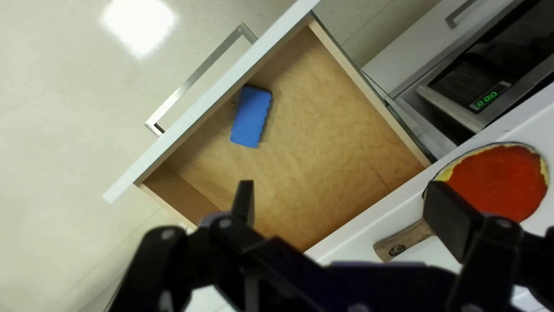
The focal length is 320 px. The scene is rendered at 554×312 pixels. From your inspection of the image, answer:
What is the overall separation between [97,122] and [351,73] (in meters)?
1.07

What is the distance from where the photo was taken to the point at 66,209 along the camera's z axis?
54.00 inches

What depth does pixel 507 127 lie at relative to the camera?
41.2cm

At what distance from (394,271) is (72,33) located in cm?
130.1

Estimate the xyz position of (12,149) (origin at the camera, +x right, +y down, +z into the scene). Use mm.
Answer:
(-1048, -31, 1249)

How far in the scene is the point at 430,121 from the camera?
2.150ft

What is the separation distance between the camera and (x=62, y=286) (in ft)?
5.19

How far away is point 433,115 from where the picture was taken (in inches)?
26.08

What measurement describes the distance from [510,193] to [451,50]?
1.485 ft

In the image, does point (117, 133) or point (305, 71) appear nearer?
point (305, 71)

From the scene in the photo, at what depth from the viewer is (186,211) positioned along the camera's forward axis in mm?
544

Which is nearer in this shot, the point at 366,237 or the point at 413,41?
the point at 366,237

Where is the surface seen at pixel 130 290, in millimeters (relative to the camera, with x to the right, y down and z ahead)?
(-39, 35, 83)

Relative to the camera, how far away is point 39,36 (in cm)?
107.4

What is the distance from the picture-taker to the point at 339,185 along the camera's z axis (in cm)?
63.8

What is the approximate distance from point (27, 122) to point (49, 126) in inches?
3.12

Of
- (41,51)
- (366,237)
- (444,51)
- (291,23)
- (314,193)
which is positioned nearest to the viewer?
(291,23)

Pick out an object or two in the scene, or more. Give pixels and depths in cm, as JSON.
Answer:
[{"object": "red paddle", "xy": [497, 182], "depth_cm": 41.5}, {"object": "pulled-out drawer", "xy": [311, 143], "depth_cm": 60.0}, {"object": "microwave", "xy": [484, 86], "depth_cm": 56.1}]
